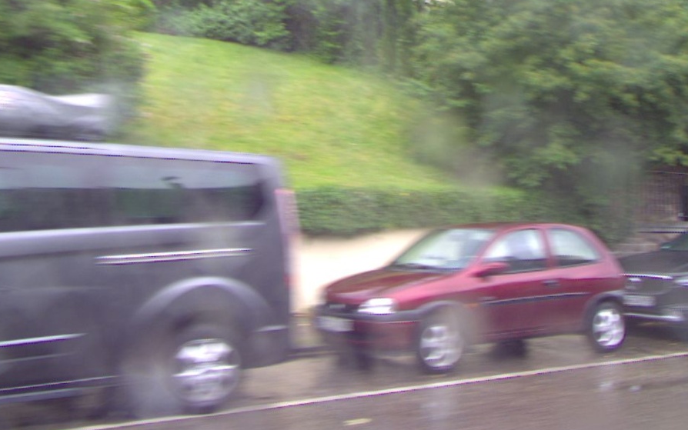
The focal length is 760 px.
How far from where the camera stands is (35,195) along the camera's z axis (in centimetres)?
508

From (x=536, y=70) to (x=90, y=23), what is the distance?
6878 millimetres

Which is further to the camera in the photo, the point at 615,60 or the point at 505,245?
the point at 615,60

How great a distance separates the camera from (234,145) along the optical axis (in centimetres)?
1251

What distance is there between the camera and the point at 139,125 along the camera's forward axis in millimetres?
12414

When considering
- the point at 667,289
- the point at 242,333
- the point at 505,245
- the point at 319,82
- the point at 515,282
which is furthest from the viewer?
the point at 319,82

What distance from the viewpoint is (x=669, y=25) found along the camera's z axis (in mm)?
12298

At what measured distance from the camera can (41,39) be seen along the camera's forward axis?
953 cm

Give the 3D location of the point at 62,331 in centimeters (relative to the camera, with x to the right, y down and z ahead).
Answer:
(-191, 76, 502)

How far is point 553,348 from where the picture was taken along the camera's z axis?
901 centimetres

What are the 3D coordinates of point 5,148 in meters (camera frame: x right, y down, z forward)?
(-2.85, -0.54, 6.16)

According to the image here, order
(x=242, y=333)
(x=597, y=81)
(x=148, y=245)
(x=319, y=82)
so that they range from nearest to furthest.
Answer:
(x=148, y=245) → (x=242, y=333) → (x=597, y=81) → (x=319, y=82)

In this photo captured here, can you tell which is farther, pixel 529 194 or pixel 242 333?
pixel 529 194

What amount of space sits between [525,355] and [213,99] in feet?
28.0

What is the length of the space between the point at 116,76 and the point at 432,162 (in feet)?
21.1

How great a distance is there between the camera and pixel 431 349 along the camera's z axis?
728cm

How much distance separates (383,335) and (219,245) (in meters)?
2.06

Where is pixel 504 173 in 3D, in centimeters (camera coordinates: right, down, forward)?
(280, -71, 1368)

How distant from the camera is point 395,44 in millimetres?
22878

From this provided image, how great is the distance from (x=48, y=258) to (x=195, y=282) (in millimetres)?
1079

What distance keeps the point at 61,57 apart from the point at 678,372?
8.57 meters

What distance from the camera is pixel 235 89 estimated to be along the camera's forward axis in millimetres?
15988

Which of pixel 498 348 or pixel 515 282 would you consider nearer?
pixel 515 282
